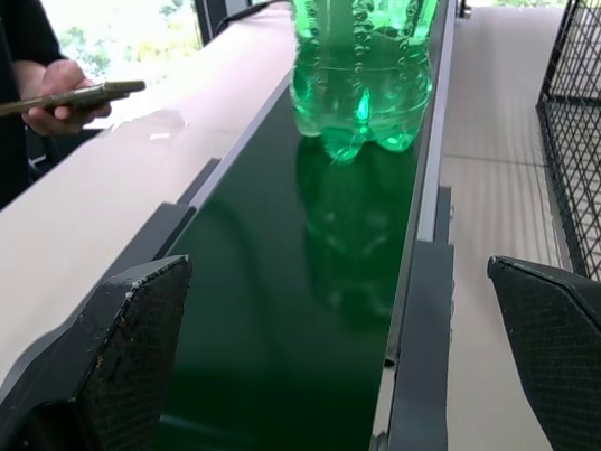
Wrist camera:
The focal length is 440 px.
depth reading for the surface at (303, 107) (cm):
20.4
depth reading for the surface at (346, 171) (cm):
20.3
depth reading for the surface at (510, 327) (cm):
9.2
depth reading for the surface at (166, 311) (cm):
8.3
depth reading for the surface at (105, 153) (cm):
38.0
depth reading for the surface at (128, 289) (cm):
7.2
